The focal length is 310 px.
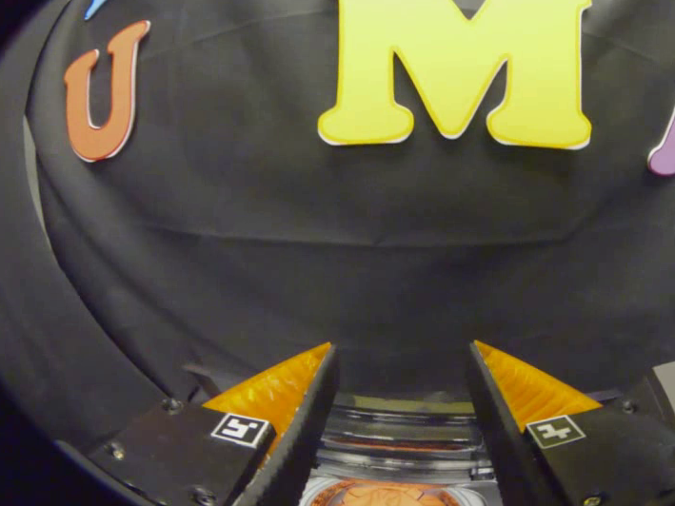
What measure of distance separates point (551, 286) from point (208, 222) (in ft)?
1.956

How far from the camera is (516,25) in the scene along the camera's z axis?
0.704 ft

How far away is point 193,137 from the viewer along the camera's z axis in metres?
0.389

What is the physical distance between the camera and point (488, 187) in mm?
359

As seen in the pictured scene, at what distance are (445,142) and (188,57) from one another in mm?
402

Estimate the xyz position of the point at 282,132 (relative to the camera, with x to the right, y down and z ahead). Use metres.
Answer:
(-0.079, -0.174, 0.366)

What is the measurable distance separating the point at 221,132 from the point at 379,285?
0.357m

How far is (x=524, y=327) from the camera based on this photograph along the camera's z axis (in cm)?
49.5

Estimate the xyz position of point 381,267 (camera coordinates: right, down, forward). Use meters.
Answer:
(0.065, 0.026, 0.462)

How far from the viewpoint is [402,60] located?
11.05 inches

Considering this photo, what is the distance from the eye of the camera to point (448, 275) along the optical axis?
1.481ft

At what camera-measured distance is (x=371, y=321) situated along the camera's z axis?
0.535 meters

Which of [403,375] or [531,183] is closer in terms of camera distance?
[531,183]

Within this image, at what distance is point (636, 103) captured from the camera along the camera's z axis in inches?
8.70

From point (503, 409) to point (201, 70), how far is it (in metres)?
0.499

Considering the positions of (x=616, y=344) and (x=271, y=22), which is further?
(x=616, y=344)
